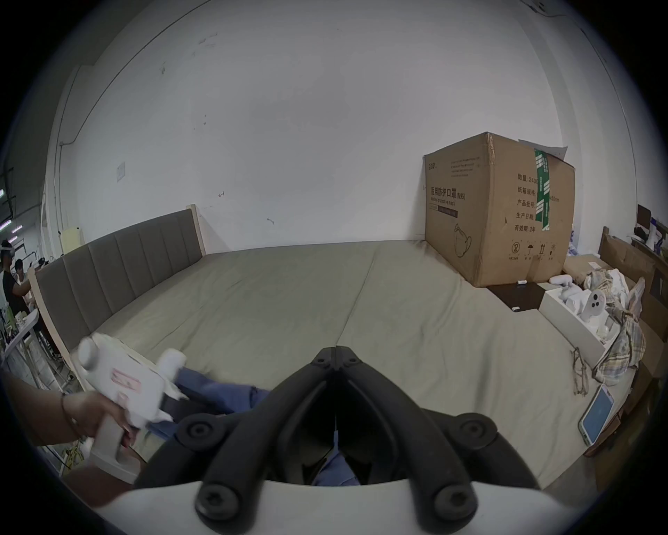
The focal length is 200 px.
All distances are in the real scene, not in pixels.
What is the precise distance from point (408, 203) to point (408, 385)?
3.269ft

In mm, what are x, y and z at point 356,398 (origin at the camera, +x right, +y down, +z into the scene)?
(9, 54, 70)

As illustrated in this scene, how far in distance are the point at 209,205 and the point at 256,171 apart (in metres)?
0.425

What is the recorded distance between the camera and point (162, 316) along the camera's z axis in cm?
51.1

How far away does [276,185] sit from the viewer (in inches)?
41.93

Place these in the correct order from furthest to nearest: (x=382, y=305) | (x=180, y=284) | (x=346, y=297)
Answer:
(x=180, y=284) > (x=346, y=297) > (x=382, y=305)

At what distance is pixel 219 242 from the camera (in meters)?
1.233

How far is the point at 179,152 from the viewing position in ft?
3.235

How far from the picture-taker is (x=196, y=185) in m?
1.084

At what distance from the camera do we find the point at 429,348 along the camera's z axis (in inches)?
13.84

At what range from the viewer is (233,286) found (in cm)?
69.6

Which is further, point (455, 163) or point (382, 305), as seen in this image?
point (455, 163)

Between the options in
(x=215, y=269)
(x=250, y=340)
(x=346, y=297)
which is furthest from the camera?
(x=215, y=269)

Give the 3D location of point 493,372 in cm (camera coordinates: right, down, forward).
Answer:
(30.3, 19.8, 25.8)

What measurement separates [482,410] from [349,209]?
3.489 feet

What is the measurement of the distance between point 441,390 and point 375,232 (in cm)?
96.3

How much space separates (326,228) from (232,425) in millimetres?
1132

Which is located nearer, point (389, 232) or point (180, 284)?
point (180, 284)

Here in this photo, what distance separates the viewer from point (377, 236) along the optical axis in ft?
3.728

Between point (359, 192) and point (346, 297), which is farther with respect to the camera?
point (359, 192)

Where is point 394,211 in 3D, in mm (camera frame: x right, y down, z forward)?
(346, -320, 1072)

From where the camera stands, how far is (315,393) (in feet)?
0.228

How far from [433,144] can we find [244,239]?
1306 millimetres
